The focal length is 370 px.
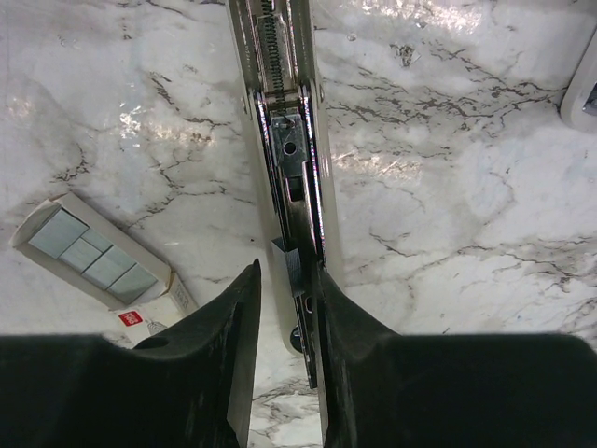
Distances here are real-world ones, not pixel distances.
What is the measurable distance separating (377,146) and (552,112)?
0.075 m

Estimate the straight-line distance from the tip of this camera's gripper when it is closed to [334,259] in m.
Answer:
0.033

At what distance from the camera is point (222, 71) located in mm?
133

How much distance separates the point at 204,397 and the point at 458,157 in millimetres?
141

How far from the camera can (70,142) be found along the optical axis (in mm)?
141

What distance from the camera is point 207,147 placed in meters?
0.147

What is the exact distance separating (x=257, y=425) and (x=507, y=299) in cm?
18.0

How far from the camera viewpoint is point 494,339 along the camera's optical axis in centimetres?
3.4

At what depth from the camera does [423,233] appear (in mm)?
179

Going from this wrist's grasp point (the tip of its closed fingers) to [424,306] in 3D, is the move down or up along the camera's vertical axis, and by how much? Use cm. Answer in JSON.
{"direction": "down", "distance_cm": 2.5}

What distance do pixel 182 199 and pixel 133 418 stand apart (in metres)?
0.122

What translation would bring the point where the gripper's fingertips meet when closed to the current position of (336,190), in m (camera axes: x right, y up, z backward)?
(0.022, 0.035, -0.013)

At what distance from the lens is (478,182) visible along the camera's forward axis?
0.546ft

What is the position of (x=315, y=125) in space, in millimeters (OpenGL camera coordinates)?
(5, 35, -129)

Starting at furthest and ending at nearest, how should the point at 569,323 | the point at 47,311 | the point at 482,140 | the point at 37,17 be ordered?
the point at 569,323, the point at 47,311, the point at 482,140, the point at 37,17

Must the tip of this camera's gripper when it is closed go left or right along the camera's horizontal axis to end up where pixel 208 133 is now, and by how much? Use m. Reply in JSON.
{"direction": "left", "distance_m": 0.030}

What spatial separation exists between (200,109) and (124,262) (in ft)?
0.252

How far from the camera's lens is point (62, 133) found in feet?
0.455

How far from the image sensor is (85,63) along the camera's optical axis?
0.417ft

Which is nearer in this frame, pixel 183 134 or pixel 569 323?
pixel 183 134

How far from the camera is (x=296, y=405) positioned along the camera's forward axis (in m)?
0.241

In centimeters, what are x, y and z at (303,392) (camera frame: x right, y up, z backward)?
(0.2, -10.7, -23.4)

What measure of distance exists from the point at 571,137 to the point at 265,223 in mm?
140

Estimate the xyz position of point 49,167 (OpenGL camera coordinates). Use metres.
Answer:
(-0.100, 0.023, -0.145)

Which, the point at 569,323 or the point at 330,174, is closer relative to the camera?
the point at 330,174

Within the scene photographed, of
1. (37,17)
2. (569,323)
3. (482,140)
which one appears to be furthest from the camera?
(569,323)

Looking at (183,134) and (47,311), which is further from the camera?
(47,311)
